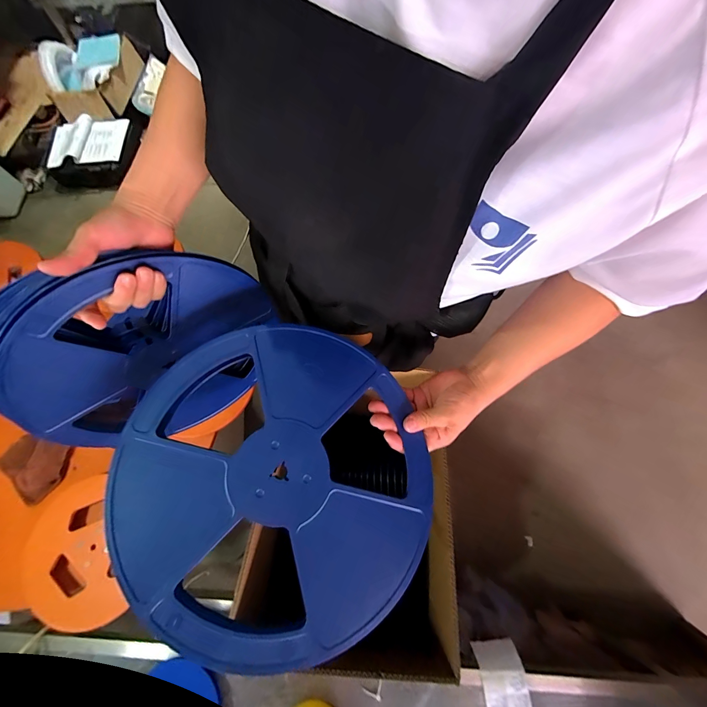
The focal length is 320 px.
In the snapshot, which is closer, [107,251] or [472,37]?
[472,37]

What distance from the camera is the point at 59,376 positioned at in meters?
0.364

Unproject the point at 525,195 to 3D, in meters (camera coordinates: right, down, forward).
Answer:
(0.104, -0.095, 0.195)

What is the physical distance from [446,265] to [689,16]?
148 mm

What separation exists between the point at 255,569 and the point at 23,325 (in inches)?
20.89

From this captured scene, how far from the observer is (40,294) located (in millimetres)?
309

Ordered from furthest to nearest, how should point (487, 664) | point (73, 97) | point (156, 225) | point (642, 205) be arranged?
point (73, 97), point (487, 664), point (156, 225), point (642, 205)

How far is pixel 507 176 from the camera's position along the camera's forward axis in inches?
7.55

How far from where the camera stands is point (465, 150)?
184 mm

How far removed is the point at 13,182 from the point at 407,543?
7.159 feet

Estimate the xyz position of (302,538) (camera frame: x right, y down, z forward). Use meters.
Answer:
(-0.050, 0.181, 0.317)

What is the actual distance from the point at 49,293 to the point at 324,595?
0.384 meters

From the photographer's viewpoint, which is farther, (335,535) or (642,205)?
(335,535)

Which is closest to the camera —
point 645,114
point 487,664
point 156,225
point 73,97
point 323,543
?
point 645,114

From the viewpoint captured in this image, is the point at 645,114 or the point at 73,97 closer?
the point at 645,114

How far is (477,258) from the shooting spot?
23.5 centimetres

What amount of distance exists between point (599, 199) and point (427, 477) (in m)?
0.292

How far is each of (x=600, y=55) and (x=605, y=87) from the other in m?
0.013

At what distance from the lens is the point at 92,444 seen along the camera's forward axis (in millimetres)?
435

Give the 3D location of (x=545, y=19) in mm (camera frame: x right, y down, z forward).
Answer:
(83, -145, 140)

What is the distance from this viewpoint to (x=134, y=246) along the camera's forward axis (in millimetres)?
347

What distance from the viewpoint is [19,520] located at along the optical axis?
669mm

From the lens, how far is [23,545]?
640mm
